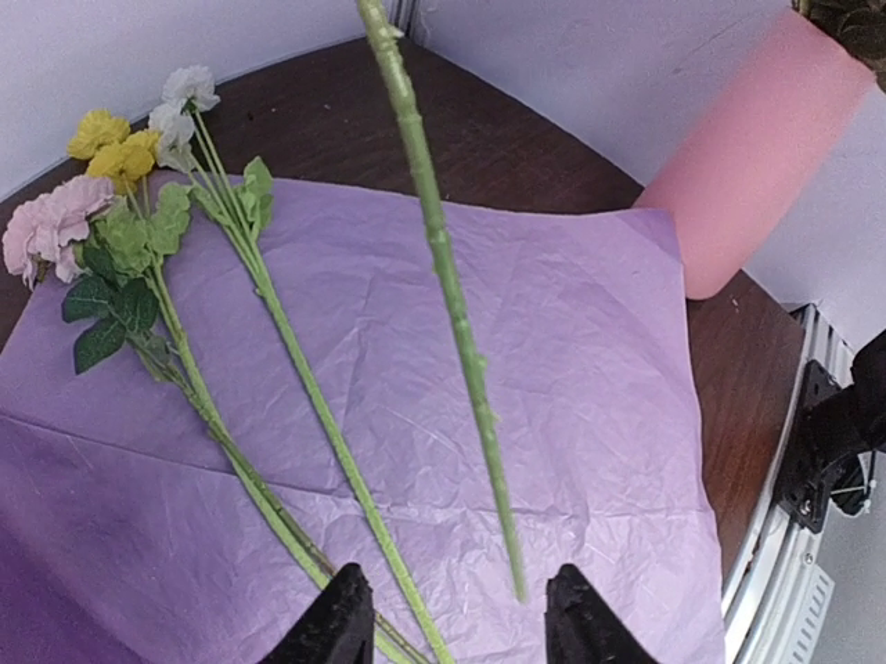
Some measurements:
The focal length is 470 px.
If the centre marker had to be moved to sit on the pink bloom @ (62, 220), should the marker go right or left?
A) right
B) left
B
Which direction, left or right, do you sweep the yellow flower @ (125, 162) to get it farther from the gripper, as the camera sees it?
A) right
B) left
B
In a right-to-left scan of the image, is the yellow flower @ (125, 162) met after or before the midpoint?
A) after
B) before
A
